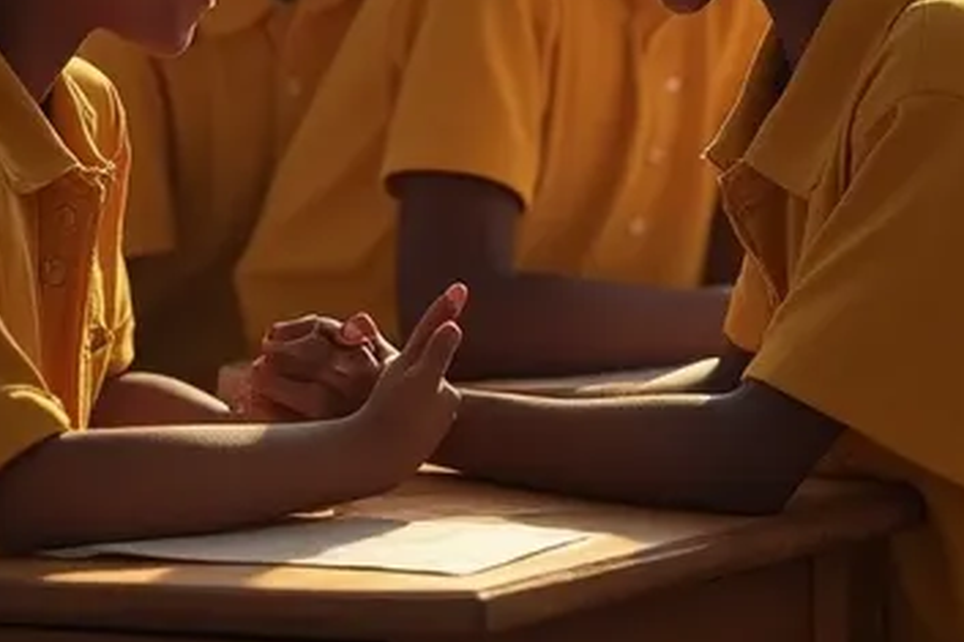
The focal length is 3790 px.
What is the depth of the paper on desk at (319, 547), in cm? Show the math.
Edges: (64, 550), (553, 550)
Actual span ≈ 24.2 cm
Apparent span = 553 − 64 = 489 px
Distance = focal length × actual span ÷ apparent span = 3790 × 24.2 ÷ 489 = 187.6 cm
